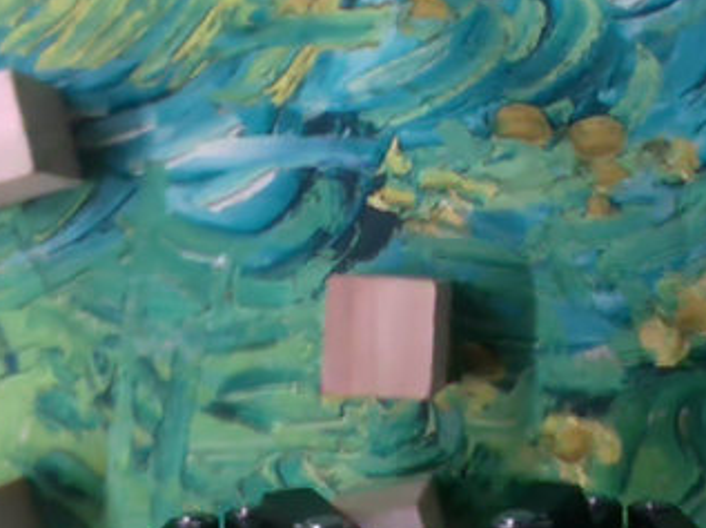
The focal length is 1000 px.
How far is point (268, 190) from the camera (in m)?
0.287
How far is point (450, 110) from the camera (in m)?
0.280
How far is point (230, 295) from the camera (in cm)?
28.7
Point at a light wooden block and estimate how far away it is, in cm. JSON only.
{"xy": [390, 310], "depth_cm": 25.3}
